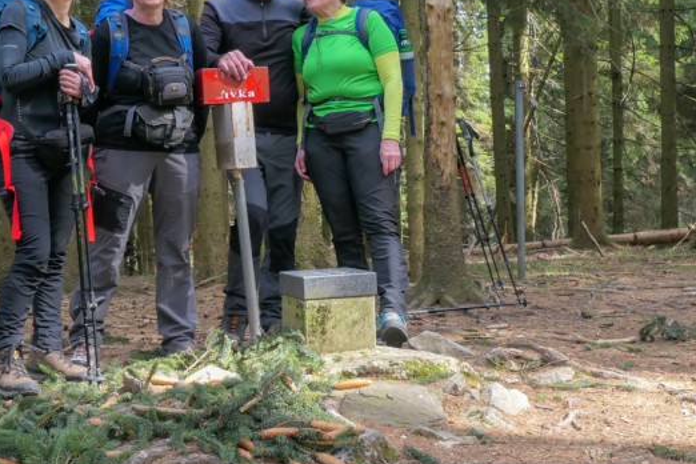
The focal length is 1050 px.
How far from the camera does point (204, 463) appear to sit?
13.5 feet

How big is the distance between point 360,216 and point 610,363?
1786 millimetres

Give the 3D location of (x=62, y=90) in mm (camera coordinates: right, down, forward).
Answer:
(-1403, -699, 5060)

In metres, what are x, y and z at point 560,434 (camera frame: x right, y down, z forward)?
(0.98, 0.94, 4.95)

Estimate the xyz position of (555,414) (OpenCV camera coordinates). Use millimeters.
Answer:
(1033, 914, 5341)

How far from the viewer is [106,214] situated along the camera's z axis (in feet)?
18.1

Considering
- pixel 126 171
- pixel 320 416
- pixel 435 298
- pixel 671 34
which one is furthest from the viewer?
pixel 671 34

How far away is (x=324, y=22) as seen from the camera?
19.7 feet

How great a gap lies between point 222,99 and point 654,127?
19744 mm

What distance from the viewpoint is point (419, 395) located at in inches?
202

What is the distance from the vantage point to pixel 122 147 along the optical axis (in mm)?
5526

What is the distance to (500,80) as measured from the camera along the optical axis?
1709 cm

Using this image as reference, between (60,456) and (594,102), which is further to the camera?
(594,102)

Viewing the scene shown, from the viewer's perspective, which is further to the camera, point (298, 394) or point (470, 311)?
point (470, 311)

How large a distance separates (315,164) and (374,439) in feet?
7.23

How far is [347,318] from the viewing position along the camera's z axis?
18.4 feet

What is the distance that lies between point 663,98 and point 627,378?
1184cm

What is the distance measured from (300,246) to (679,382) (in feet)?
12.3

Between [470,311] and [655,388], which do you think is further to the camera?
[470,311]

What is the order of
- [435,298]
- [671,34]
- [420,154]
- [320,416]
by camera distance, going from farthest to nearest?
[671,34] > [420,154] > [435,298] > [320,416]

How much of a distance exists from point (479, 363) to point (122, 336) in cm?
258

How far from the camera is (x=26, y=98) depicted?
16.8ft

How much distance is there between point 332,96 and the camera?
19.9 feet
